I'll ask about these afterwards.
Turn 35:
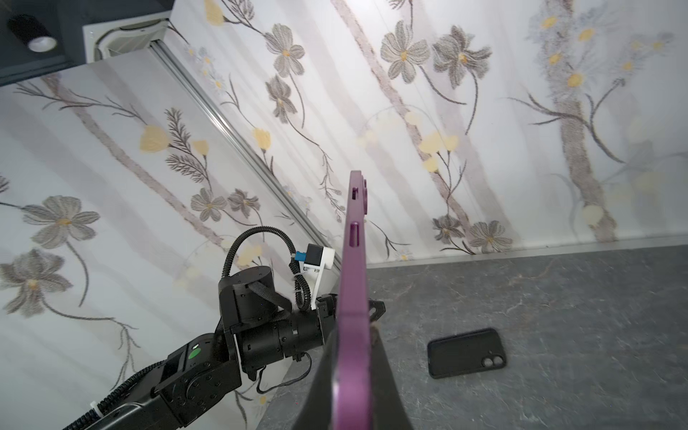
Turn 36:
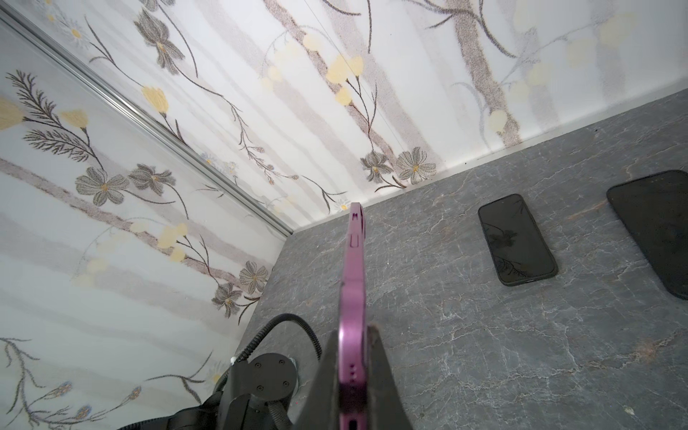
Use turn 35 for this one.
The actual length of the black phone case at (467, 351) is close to 15.2 cm.
